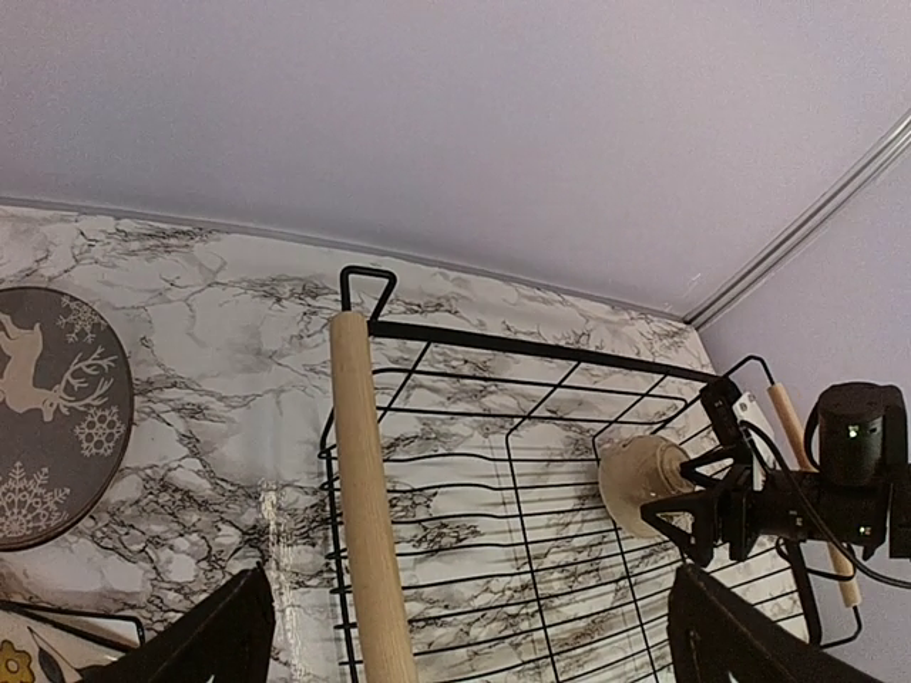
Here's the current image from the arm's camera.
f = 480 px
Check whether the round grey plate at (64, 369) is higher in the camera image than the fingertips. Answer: yes
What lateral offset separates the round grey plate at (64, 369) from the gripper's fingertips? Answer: left by 31.2 centimeters
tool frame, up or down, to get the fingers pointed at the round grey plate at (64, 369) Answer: down
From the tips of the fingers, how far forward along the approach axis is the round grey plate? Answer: 18.9 centimeters
